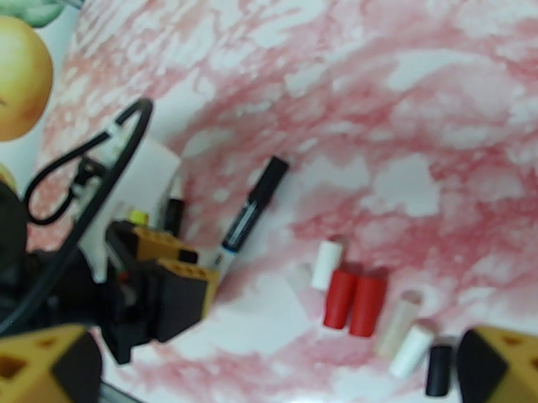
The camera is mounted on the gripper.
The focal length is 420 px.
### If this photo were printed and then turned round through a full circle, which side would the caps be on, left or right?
right

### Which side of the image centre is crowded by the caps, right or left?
right

